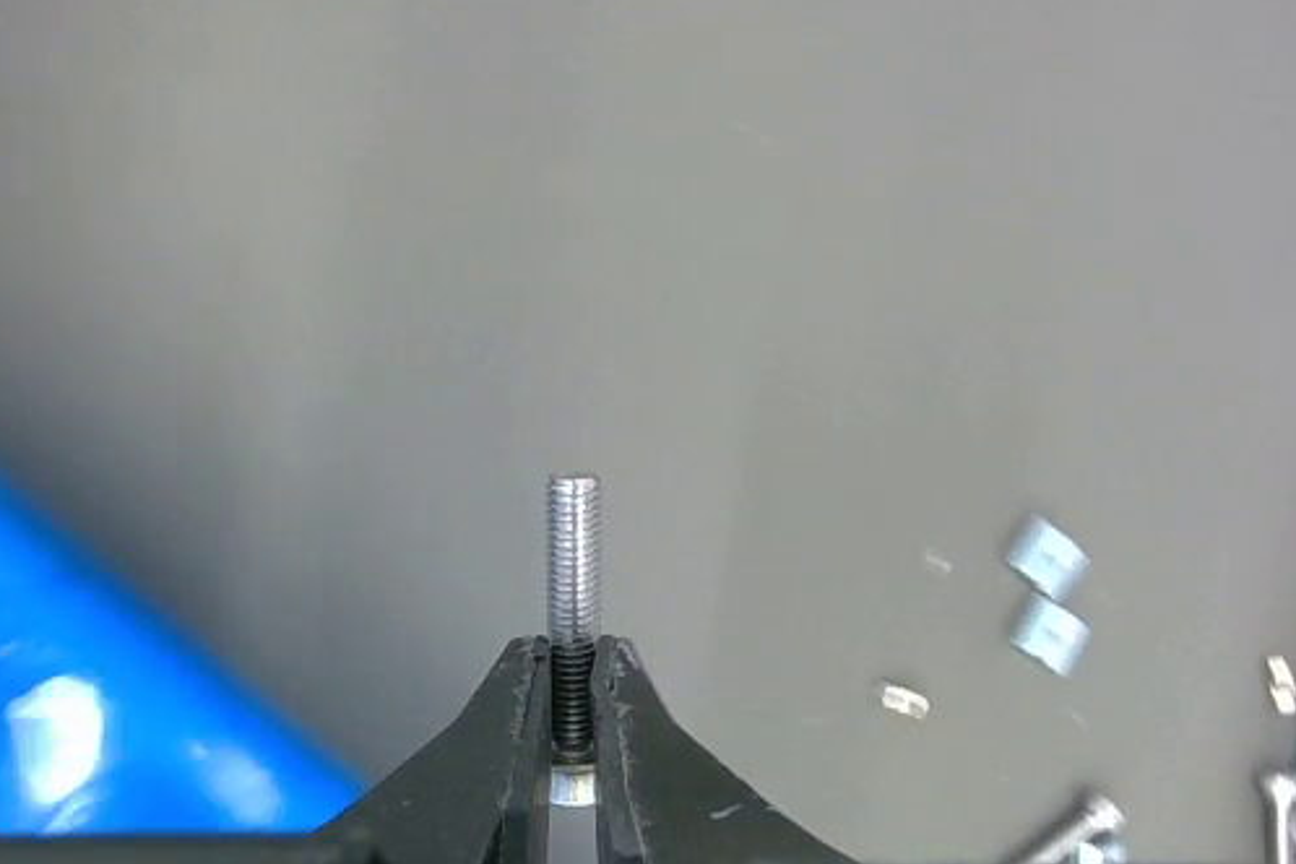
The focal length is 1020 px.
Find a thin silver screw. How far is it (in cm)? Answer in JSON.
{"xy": [571, 493], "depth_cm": 13.9}
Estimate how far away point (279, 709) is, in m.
0.309
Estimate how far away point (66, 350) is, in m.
0.298
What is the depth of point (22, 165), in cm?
29.7
